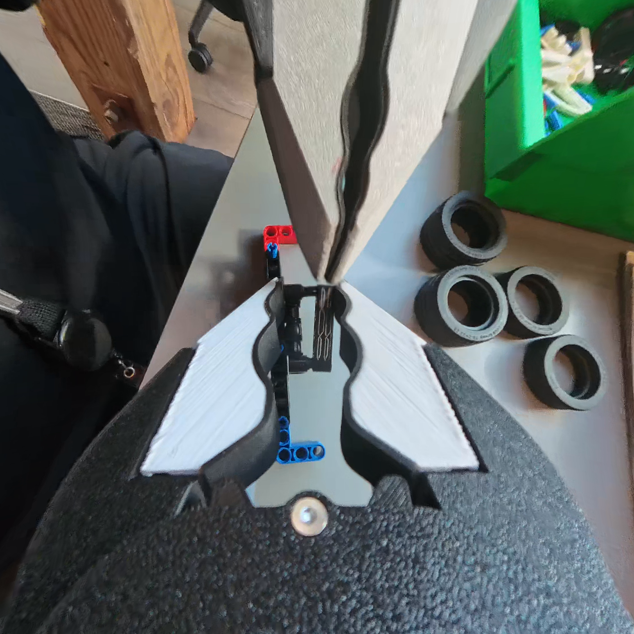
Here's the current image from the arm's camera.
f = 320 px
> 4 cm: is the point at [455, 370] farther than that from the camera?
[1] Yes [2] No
1
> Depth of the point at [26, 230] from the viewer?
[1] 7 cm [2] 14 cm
2
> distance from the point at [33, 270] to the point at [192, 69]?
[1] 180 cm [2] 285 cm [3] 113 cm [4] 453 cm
3
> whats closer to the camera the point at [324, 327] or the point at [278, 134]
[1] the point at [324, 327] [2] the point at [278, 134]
2
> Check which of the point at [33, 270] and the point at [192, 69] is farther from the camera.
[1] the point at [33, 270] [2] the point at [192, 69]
2
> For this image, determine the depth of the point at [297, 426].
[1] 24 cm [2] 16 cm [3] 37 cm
2
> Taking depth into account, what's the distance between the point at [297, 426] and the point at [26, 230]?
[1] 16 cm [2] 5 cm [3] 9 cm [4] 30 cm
1
